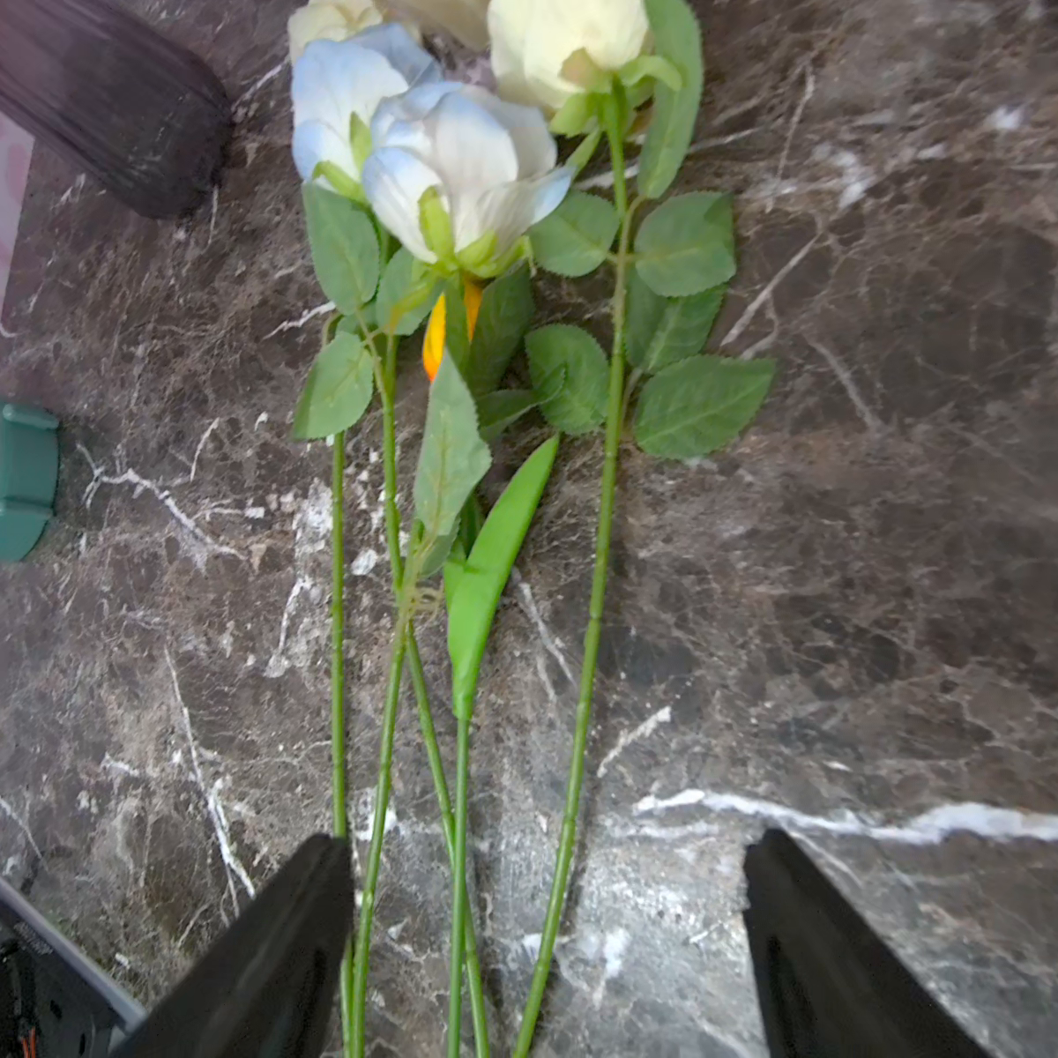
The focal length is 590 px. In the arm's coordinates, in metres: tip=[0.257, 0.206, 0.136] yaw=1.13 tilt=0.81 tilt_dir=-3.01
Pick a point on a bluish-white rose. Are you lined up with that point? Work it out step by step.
Bluish-white rose: at (464, 178)
Going straight down, the gripper lands at: (724, 756)
Offset right in the image ≈ -0.067 m
Offset up in the image ≈ 0.191 m
Image right, in the arm's axes = (cos(yaw), sin(yaw)) = (cos(1.13), sin(1.13)) = (0.427, 0.904)
Image up, in the arm's axes = (-sin(yaw), cos(yaw)) = (-0.904, 0.427)
Move = offset right · image right + offset up · image up = -0.067 · (0.427, 0.904) + 0.191 · (-0.904, 0.427) = (-0.201, 0.021) m
Target = tip + move = (0.257, 0.206) + (-0.201, 0.021) = (0.056, 0.227) m
Distance to move = √((-0.201)² + 0.021²) = 0.202 m
Lined up (within 0.02 m)? 0.202 ≥ 0.02, so no
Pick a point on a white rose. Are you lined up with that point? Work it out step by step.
White rose: at (563, 46)
Going straight down, the gripper lands at: (724, 756)
Offset right in the image ≈ -0.030 m
Offset up in the image ≈ 0.231 m
Image right, in the arm's axes = (cos(yaw), sin(yaw)) = (cos(1.13), sin(1.13)) = (0.427, 0.904)
Image up, in the arm's axes = (-sin(yaw), cos(yaw)) = (-0.904, 0.427)
Move = offset right · image right + offset up · image up = -0.030 · (0.427, 0.904) + 0.231 · (-0.904, 0.427) = (-0.222, 0.072) m
Target = tip + move = (0.257, 0.206) + (-0.222, 0.072) = (0.035, 0.278) m
Distance to move = √((-0.222)² + 0.072²) = 0.233 m
Lined up (within 0.02 m)? 0.233 ≥ 0.02, so no
